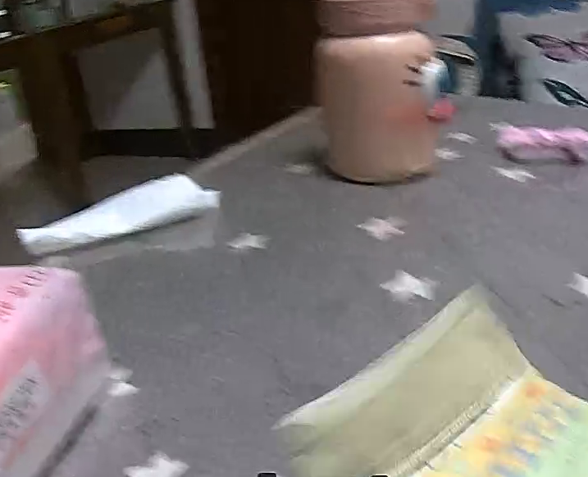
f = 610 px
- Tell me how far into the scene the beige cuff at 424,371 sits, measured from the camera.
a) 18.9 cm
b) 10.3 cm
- a) 18.9 cm
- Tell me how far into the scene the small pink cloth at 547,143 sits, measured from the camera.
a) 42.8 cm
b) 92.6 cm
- a) 42.8 cm
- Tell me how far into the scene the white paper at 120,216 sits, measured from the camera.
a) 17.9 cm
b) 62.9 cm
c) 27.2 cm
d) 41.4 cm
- d) 41.4 cm
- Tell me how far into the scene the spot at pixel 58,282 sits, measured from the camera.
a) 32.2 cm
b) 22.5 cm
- b) 22.5 cm
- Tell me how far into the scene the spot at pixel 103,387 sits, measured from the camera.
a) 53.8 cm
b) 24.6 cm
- b) 24.6 cm
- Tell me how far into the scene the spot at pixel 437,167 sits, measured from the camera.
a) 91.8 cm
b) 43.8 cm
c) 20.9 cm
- b) 43.8 cm
